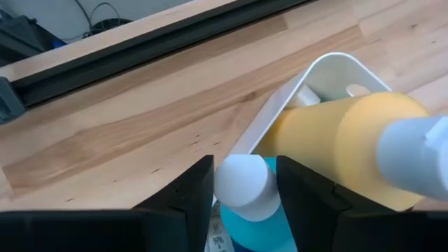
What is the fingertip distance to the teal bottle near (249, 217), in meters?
Something like 0.023 meters.
